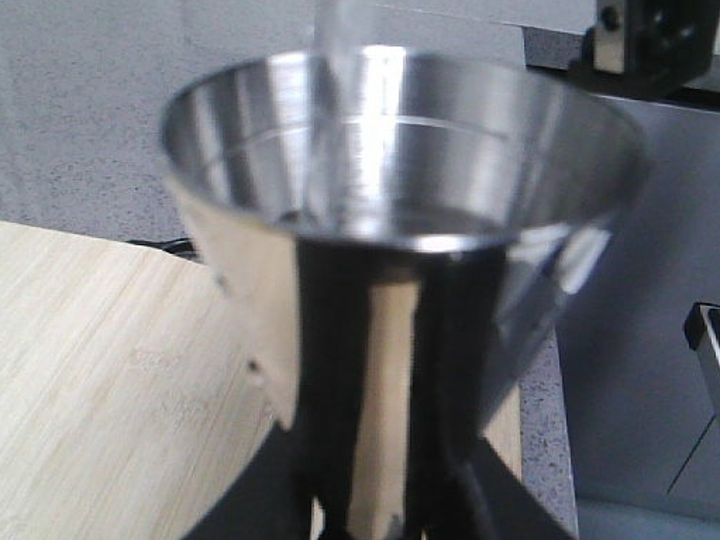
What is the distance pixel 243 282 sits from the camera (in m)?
0.07

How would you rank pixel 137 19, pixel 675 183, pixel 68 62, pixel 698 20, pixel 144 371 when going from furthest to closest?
pixel 675 183, pixel 137 19, pixel 68 62, pixel 144 371, pixel 698 20

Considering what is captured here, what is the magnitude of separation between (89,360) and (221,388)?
5.6 centimetres

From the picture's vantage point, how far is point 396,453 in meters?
0.08

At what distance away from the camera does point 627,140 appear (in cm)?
8.9

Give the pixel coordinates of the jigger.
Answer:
(398, 230)

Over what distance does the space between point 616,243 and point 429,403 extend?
2.685ft

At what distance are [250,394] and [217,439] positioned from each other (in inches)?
0.95

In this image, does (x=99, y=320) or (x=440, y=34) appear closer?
(x=99, y=320)

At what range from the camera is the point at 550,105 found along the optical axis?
101 millimetres

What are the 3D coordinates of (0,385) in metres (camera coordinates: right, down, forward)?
(-0.137, 0.044, 0.272)

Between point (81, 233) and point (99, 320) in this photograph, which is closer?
point (99, 320)

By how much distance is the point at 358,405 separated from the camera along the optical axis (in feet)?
0.23

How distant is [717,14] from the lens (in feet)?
0.39

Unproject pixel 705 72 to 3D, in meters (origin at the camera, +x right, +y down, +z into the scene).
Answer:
(0.060, -0.034, 0.120)

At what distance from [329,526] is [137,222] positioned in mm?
328

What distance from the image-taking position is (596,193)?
9.3cm

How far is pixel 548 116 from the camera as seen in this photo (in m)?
0.10
